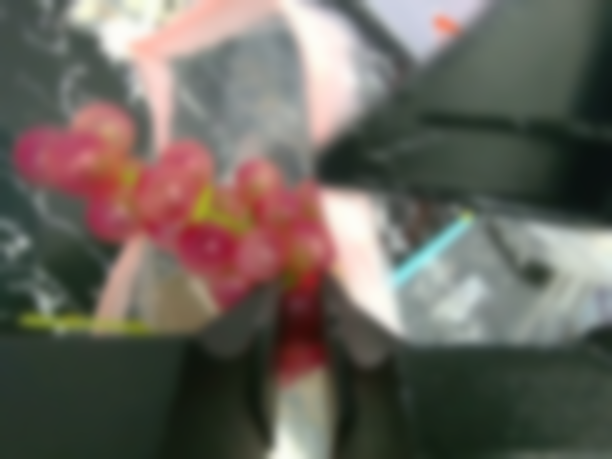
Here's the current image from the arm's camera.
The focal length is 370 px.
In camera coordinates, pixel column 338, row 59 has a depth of 4.2 inches.
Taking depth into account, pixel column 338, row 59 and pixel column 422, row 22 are 22.6 inches apart.
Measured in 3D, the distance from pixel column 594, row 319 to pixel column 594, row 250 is 6.0 inches.
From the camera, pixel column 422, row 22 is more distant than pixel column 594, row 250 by 6.9 inches.
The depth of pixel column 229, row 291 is 4.7 inches.
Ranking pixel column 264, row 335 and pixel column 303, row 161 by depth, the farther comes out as pixel column 303, row 161.
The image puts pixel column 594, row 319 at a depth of 19.5 inches.
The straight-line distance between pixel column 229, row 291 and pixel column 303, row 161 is 13.0 inches.
